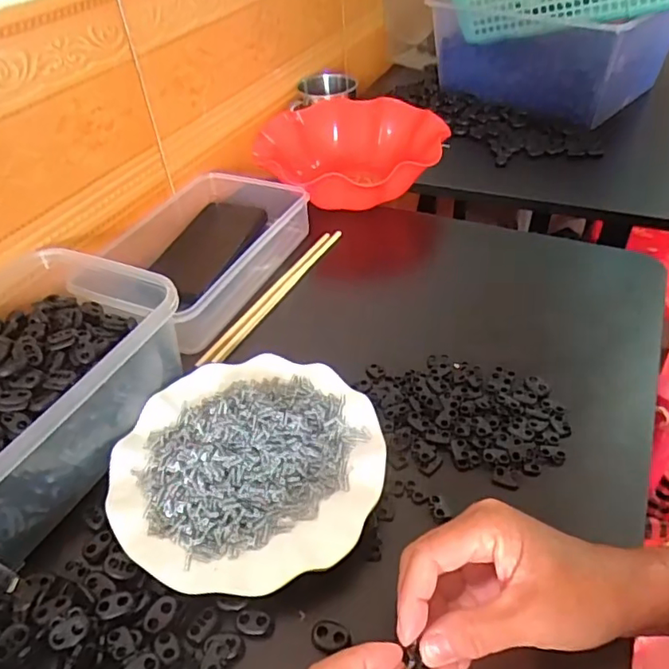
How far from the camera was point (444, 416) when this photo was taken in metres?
0.42

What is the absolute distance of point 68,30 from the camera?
0.47 meters

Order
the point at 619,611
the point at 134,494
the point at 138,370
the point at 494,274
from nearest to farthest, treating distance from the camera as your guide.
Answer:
the point at 619,611 → the point at 134,494 → the point at 138,370 → the point at 494,274

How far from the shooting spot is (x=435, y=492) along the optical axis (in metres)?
0.38

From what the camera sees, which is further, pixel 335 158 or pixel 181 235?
pixel 335 158

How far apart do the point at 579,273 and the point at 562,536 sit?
0.34 m

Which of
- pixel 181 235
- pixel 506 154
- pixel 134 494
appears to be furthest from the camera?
pixel 506 154

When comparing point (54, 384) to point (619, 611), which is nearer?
point (619, 611)

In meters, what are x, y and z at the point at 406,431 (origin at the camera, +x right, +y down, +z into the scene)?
(0.054, 0.072, 0.416)

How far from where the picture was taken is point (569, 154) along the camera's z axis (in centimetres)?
72.9

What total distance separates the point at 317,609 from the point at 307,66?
786 millimetres

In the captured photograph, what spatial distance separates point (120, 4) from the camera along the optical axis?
0.52 m

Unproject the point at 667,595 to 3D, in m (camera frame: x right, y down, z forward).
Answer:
(0.163, 0.128, 0.274)

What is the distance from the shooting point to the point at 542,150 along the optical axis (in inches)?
28.80

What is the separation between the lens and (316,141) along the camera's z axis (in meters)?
0.74

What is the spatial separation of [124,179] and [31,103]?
11.8 cm

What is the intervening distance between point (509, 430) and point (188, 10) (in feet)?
1.76

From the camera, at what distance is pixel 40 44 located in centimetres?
45.2

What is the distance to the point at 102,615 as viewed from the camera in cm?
31.3

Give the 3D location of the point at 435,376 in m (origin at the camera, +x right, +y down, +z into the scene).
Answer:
(0.081, 0.034, 0.450)

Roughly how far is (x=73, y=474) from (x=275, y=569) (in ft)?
0.50

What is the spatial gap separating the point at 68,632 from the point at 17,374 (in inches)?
7.12

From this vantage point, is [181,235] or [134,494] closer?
[134,494]
